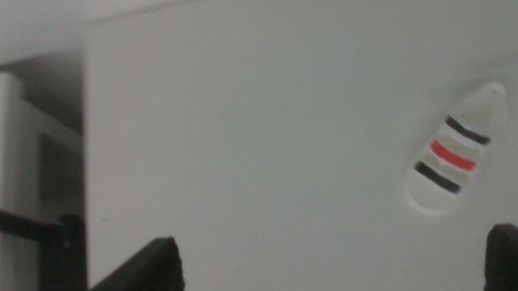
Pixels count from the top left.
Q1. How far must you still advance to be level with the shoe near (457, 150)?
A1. 29.3 cm

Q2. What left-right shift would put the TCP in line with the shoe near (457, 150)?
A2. right 11.3 cm

